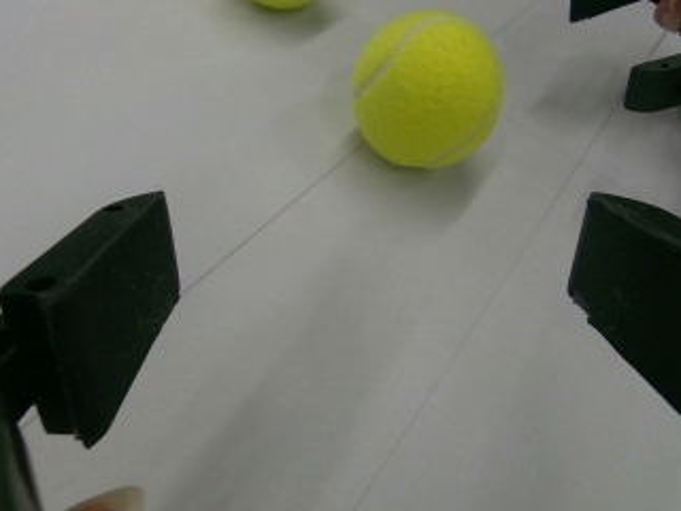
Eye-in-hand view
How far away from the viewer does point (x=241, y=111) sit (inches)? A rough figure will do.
9 in

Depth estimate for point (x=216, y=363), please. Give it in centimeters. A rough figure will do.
16 cm

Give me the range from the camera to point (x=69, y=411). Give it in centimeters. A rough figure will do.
7 cm

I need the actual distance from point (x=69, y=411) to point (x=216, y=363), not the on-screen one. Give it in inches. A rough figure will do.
4 in

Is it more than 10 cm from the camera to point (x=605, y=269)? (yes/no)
no

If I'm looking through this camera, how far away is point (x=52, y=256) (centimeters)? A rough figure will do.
7 cm

